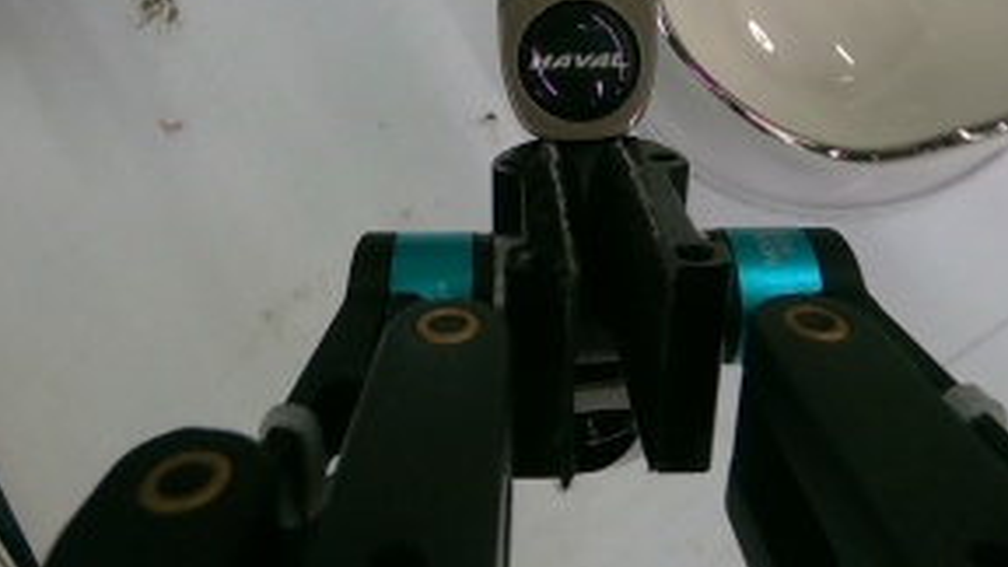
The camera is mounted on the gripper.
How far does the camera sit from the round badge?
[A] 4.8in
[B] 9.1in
[A]
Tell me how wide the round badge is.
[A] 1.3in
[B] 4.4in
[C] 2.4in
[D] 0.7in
[D]
